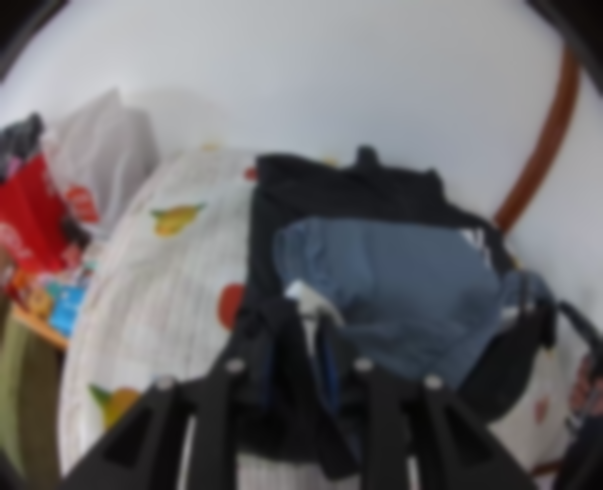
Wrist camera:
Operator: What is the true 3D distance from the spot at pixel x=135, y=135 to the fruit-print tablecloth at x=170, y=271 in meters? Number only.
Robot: 0.351
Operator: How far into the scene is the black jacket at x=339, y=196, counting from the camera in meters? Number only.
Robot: 0.347
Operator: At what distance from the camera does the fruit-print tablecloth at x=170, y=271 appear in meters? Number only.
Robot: 0.221
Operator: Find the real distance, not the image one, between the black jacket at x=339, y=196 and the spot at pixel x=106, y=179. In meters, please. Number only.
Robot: 0.436
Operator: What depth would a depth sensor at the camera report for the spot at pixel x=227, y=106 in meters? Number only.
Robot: 0.350
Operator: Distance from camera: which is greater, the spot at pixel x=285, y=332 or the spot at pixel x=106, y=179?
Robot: spot at pixel x=106, y=179
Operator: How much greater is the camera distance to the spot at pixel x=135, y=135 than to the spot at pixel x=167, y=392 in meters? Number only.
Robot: 0.279
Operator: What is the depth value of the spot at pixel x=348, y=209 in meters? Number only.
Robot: 0.333
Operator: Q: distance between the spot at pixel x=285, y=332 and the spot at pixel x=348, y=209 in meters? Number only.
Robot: 0.266
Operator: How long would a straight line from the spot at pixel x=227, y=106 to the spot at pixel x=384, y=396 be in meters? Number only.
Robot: 0.464
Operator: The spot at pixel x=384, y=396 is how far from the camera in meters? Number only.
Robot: 0.060
